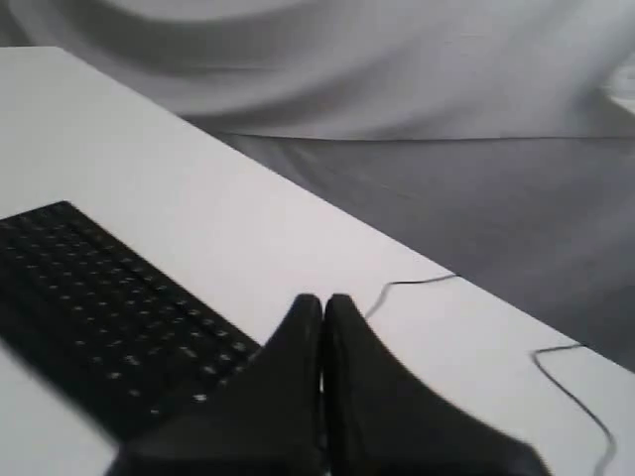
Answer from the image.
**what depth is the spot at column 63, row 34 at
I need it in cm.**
134

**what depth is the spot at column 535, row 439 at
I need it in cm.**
49

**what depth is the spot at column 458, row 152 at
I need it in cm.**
114

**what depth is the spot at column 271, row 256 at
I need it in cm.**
63

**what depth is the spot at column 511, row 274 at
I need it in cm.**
117

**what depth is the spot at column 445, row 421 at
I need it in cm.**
6

